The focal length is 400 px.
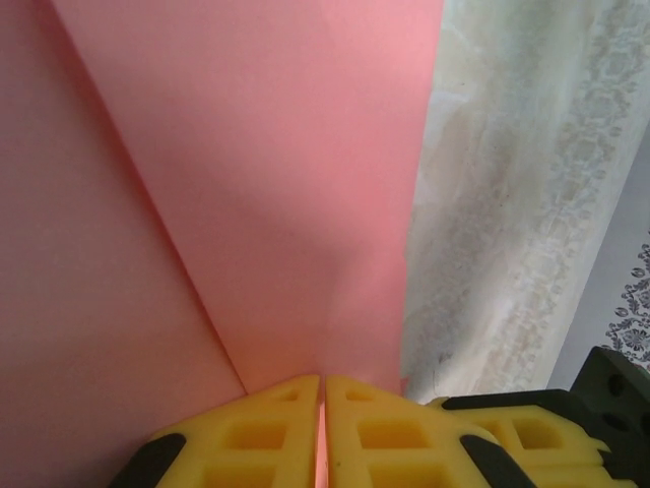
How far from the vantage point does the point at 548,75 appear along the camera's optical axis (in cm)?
15.1

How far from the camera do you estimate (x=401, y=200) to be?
0.10 m

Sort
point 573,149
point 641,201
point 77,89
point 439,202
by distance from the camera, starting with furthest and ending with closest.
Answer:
point 641,201 → point 573,149 → point 439,202 → point 77,89

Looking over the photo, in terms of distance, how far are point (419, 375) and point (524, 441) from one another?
0.190 feet

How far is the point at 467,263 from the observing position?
0.486 feet

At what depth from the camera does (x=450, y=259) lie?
13.5 centimetres

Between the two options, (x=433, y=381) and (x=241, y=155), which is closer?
(x=241, y=155)

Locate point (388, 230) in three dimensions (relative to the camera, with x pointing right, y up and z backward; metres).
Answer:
(0.017, 0.004, -0.097)

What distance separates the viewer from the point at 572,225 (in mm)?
288

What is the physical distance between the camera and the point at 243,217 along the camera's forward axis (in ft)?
0.21

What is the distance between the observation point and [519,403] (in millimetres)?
98

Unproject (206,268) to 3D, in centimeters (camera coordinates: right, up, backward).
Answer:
(-1.7, -0.3, -6.1)

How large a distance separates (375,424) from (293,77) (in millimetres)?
60

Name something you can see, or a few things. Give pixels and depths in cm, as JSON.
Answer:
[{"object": "paper", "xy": [274, 193], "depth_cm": 6.7}]

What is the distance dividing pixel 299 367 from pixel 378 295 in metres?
0.03

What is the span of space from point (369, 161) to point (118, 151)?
0.164 feet

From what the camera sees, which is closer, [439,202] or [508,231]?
[439,202]

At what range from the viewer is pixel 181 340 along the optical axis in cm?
6.1
